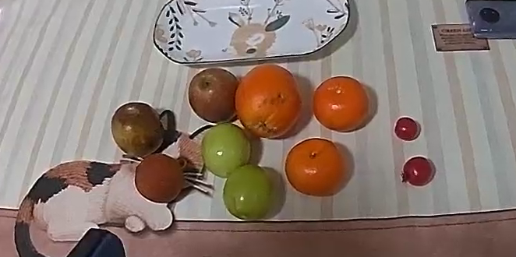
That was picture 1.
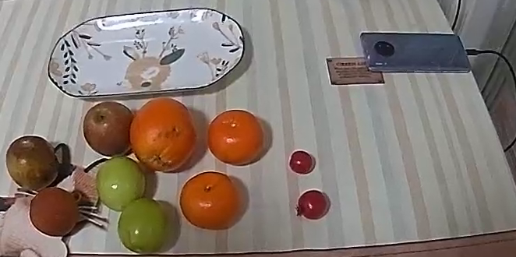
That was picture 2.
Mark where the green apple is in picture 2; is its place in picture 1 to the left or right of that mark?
Right
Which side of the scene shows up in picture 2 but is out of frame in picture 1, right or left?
Right
